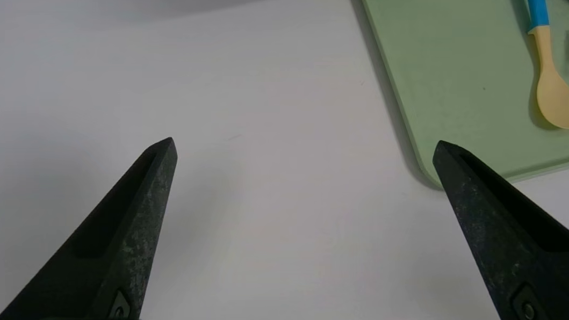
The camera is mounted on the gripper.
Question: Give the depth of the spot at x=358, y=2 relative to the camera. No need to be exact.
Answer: 34 centimetres

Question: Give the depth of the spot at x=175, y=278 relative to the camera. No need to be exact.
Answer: 27 centimetres

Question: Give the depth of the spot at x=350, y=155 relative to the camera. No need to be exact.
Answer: 30 centimetres

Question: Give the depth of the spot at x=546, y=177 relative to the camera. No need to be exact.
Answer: 30 centimetres

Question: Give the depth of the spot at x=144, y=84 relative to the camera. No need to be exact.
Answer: 31 centimetres

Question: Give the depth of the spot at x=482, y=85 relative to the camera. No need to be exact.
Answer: 32 centimetres

